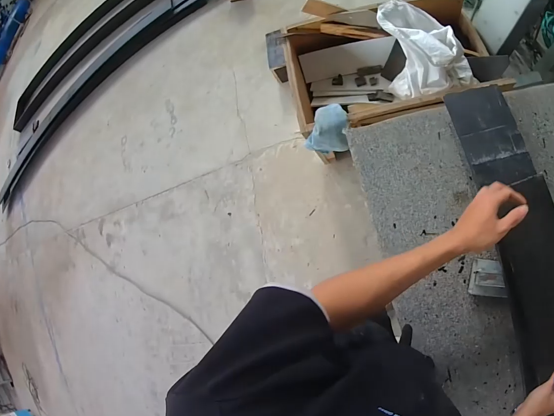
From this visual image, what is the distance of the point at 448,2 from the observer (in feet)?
3.06

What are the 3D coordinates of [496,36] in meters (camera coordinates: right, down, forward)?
(0.883, -0.741, 0.881)

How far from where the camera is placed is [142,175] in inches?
73.56

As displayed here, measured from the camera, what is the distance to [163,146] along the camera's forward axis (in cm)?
185.6

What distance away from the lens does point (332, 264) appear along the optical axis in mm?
1382

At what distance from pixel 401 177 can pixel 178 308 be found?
1509 millimetres

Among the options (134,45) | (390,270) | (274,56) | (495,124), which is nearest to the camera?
(390,270)

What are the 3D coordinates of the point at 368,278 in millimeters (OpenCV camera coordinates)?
(119, 95, 387)

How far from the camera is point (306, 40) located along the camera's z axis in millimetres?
1136

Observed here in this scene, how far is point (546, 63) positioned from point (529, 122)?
2.866ft

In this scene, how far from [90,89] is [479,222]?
132.66 inches

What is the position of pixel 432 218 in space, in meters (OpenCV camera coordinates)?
(0.342, 0.025, 0.613)

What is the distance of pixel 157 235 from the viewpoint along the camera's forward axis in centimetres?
179.1

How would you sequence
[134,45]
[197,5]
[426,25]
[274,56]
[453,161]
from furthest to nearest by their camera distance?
[134,45]
[197,5]
[274,56]
[426,25]
[453,161]

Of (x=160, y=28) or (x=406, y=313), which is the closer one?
(x=406, y=313)

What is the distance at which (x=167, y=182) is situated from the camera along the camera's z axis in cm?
180.3

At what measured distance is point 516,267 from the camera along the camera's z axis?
44.5 cm

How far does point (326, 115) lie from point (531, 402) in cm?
99.1

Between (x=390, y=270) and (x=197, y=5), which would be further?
(x=197, y=5)

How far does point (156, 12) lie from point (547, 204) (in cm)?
264.2

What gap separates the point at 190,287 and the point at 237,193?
0.60 metres

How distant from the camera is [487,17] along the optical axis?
2.819 ft
